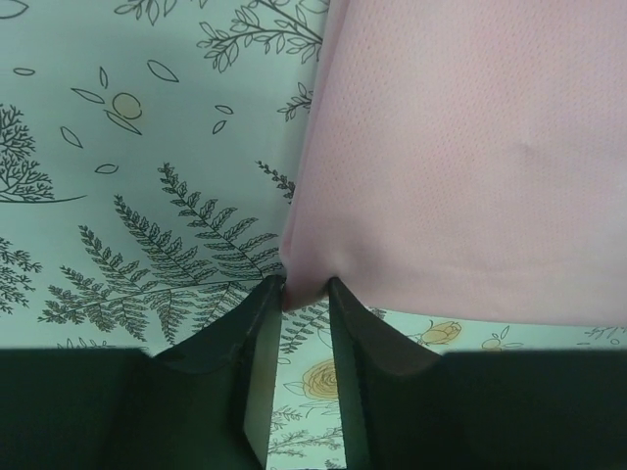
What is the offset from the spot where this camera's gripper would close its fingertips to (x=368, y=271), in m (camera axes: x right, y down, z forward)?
(0.026, -0.005, -0.001)

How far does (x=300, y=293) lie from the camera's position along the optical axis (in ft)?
0.498

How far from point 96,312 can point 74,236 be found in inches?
1.50

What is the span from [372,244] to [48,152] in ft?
0.347

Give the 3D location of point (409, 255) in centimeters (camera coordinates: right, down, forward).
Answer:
(3.9, 0.6, 14.5)

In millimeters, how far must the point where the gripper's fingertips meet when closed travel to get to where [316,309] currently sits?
19

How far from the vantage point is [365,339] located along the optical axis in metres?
0.085

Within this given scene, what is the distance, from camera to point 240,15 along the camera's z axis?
3.64 inches

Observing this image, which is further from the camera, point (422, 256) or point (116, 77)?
point (422, 256)

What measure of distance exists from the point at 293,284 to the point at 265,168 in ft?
0.162

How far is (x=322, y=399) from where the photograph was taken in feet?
0.688

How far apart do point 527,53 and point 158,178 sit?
0.366 feet

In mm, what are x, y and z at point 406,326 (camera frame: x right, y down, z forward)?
(46, 40, 176)

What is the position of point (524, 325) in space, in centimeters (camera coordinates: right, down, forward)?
(10.7, 4.2, 18.6)

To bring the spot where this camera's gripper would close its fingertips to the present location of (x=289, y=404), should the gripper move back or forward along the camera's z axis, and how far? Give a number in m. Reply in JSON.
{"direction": "forward", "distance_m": 0.060}

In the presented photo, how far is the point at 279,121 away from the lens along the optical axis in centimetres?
11.0

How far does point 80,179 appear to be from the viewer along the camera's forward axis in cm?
11.4

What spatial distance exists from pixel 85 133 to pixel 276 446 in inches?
8.39

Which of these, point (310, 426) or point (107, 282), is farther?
point (310, 426)

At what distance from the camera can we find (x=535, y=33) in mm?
101

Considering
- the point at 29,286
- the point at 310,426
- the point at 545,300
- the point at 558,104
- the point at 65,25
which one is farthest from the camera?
the point at 310,426

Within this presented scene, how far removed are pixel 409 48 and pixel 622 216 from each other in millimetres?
107

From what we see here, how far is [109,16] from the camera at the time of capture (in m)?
0.090

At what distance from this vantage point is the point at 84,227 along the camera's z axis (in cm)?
12.5

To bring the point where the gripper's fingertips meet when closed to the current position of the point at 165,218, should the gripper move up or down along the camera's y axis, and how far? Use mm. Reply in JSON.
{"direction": "up", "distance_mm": 24}

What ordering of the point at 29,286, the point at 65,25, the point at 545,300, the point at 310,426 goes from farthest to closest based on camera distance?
1. the point at 310,426
2. the point at 545,300
3. the point at 29,286
4. the point at 65,25

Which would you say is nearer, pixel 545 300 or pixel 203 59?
pixel 203 59
